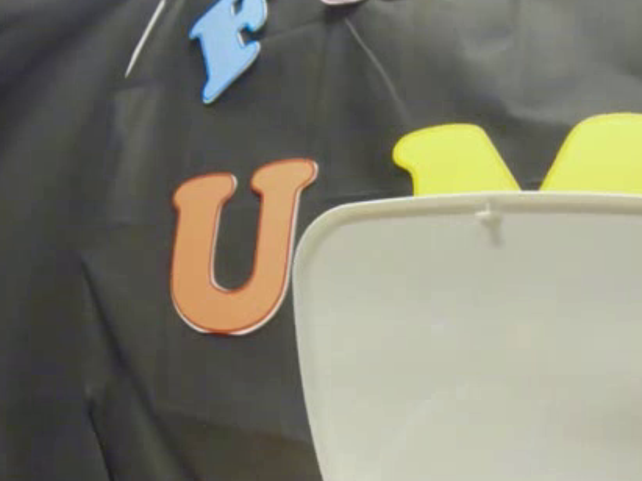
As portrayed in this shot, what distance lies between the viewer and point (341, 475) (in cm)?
23.9

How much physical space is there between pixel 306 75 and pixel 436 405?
726mm

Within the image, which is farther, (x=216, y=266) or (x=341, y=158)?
(x=216, y=266)

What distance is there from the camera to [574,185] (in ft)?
1.688

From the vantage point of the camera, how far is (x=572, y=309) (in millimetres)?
172

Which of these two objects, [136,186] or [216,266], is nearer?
[216,266]

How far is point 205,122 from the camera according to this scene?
0.945 m

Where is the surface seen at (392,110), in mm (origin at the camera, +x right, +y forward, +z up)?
(86, 686, 210)

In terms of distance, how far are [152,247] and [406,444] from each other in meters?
0.843

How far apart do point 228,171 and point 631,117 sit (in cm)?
63.5

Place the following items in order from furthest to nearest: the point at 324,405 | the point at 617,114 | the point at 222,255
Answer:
the point at 222,255
the point at 617,114
the point at 324,405

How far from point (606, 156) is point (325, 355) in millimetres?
443

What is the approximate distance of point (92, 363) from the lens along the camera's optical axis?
988mm

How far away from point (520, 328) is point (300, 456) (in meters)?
0.609

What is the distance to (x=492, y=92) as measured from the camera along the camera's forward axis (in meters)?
0.597

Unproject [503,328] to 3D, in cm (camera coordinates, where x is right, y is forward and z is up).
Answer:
(7.4, 18.9, -4.0)

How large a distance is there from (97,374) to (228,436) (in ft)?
1.316

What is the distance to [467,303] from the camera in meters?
0.197

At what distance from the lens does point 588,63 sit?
53.3 cm

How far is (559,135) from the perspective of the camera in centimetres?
53.4

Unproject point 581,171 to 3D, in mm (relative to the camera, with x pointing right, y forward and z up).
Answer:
(285, 512, 102)

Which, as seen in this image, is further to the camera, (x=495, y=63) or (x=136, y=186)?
(x=136, y=186)

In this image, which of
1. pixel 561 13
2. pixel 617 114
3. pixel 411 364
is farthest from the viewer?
pixel 561 13
